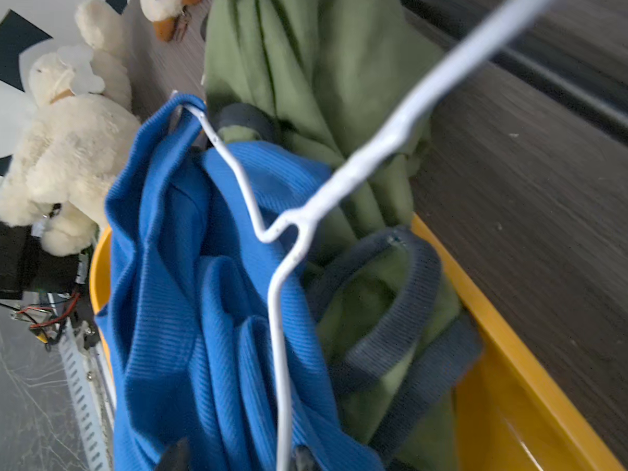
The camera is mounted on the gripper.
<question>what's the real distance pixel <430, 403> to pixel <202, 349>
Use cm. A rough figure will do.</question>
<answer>About 10 cm, straight-line.</answer>
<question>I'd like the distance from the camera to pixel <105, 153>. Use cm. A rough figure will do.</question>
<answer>Looks like 30 cm.</answer>
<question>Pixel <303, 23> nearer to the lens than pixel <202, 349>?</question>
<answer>No.</answer>
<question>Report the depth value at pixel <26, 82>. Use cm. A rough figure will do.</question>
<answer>50 cm from the camera.</answer>
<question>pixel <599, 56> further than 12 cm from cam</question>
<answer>Yes.</answer>
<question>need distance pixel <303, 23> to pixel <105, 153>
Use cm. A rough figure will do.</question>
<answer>That's roughly 22 cm.</answer>
